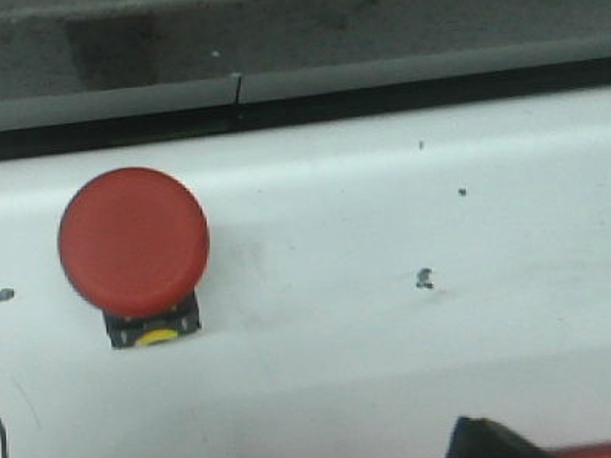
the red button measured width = 4 cm.
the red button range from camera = 19 cm.
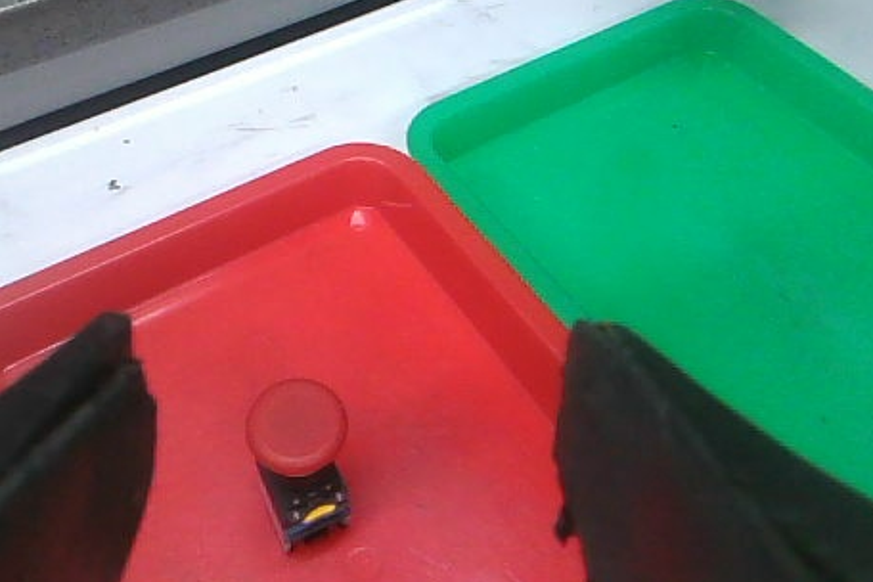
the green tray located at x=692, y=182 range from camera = 54 cm.
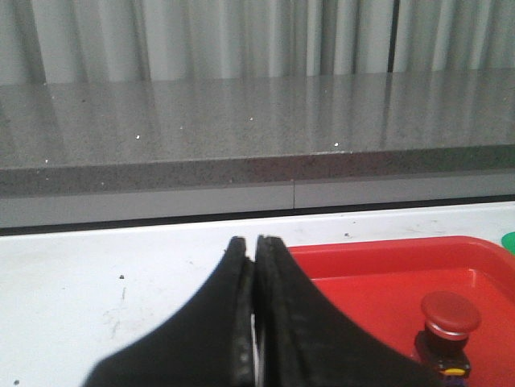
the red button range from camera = 28 cm.
